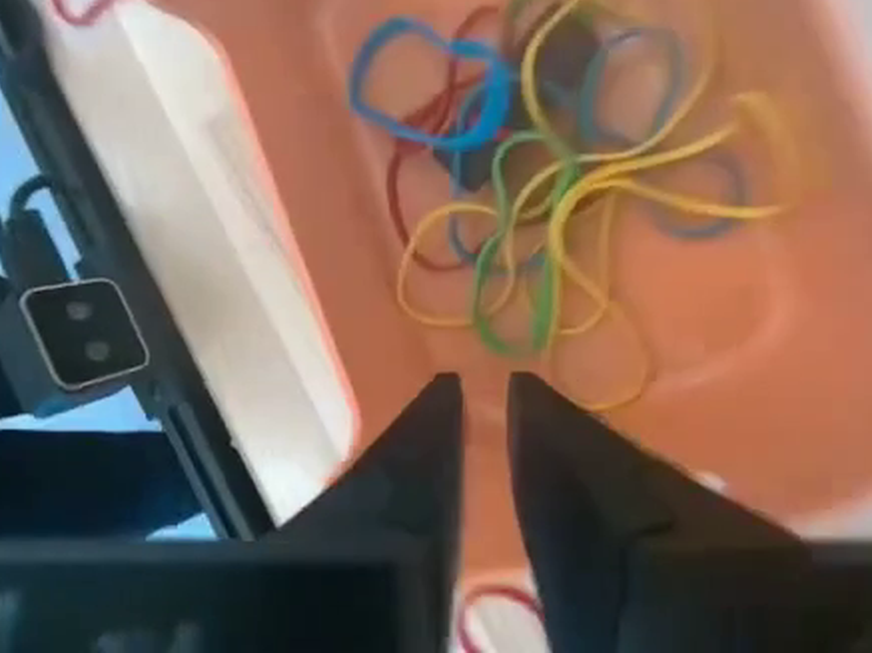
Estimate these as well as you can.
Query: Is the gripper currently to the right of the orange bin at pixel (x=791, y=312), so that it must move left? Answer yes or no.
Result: No.
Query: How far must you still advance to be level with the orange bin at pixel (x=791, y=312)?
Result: 0.083 metres.
